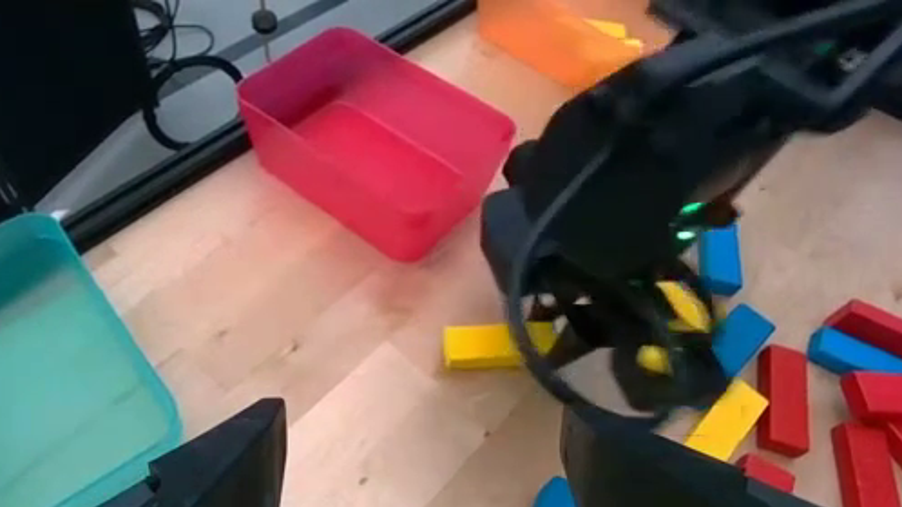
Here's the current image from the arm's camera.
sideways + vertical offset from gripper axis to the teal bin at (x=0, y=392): left 243 mm, down 106 mm
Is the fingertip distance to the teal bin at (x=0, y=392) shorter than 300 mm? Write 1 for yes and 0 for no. 0
